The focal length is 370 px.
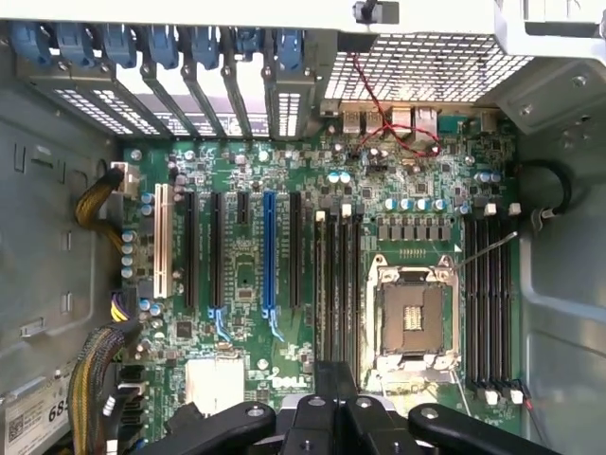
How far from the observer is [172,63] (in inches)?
7.23

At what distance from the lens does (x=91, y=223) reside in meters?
0.24

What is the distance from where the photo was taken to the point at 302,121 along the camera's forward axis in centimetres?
25.7

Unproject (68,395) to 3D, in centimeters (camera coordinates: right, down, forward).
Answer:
(-13.2, 9.2, 20.8)

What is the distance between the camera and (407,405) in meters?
0.30

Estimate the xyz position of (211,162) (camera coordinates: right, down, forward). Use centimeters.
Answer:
(-7.3, -5.6, 29.8)

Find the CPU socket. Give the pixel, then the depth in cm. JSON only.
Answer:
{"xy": [414, 323], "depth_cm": 30.2}

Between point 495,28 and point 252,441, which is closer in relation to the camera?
point 252,441

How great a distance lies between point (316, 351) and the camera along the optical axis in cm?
29.7

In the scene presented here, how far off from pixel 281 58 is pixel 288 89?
20 mm

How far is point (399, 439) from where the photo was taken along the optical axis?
3.17 inches

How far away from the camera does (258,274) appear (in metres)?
0.30

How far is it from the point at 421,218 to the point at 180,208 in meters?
0.20

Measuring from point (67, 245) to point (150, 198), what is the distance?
7.1 centimetres

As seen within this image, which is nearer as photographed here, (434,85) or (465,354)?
(434,85)

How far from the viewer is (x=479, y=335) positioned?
0.992ft

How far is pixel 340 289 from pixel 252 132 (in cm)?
14.1

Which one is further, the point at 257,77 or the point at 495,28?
the point at 257,77
